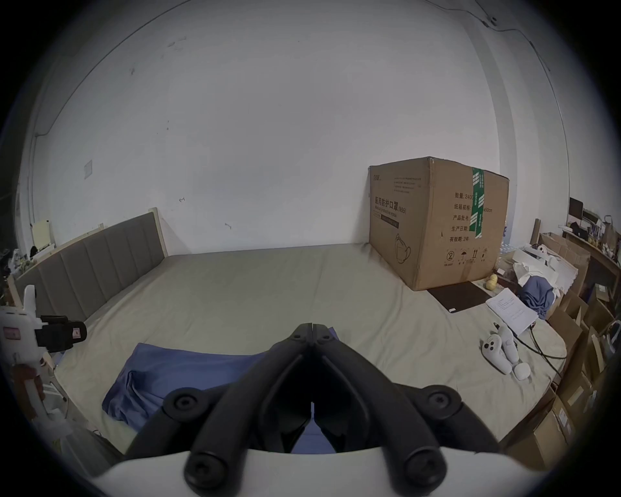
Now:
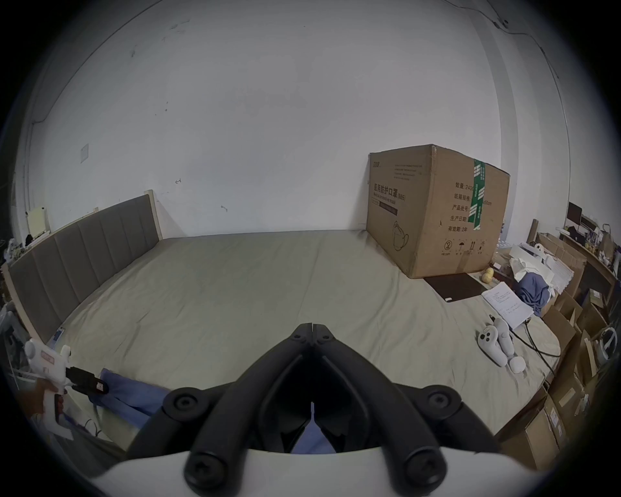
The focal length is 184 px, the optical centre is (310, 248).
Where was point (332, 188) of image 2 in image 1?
[333, 203]
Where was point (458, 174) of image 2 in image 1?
[457, 184]
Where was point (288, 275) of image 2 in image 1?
[292, 292]
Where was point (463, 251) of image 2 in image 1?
[466, 260]
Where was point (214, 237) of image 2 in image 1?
[219, 254]
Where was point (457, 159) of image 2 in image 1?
[455, 169]
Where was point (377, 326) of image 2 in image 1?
[381, 340]
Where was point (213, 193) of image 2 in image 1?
[217, 211]
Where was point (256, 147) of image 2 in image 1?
[258, 164]
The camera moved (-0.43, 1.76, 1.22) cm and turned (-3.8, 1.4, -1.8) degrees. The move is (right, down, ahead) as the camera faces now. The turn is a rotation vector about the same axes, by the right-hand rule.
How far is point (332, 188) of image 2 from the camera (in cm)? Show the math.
Match in image 1: (333, 203)
Lens distortion: small
With the camera's turn undone = (333, 203) rotated by (3.8, -1.4, 1.8) degrees = (330, 191)
Disparity in y = 191 - 188 = 3 px, too small to triangulate
Estimated depth ≈ 109.3 cm
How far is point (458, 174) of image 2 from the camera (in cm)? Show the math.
Match in image 1: (457, 184)
Lens distortion: too large to triangulate
Estimated depth ≈ 47.6 cm
